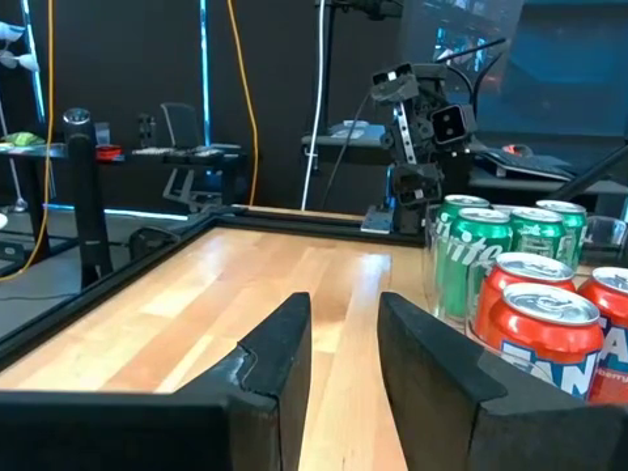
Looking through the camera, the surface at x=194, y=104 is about 3.10 metres away.
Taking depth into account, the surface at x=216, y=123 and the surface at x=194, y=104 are 0.22 metres apart.
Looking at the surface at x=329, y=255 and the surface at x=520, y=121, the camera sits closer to the surface at x=329, y=255.
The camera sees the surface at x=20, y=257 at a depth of 2.95 metres.
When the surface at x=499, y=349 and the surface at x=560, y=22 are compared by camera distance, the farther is the surface at x=560, y=22.
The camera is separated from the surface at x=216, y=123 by 3.12 metres.
